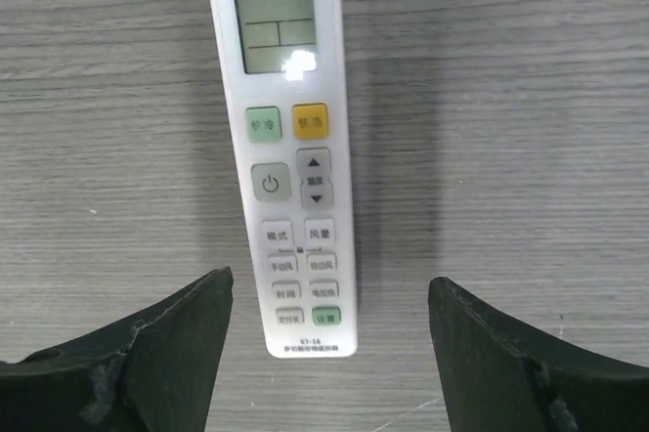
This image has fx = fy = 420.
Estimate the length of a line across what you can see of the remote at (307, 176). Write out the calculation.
True span ≈ 3.5 cm
Opposite edges: (239, 180), (350, 174)
Apparent span = √((350 − 239)² + (180 − 174)²) = 111 px
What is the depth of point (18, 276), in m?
0.177
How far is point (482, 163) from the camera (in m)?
0.149
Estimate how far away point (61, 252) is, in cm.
17.1
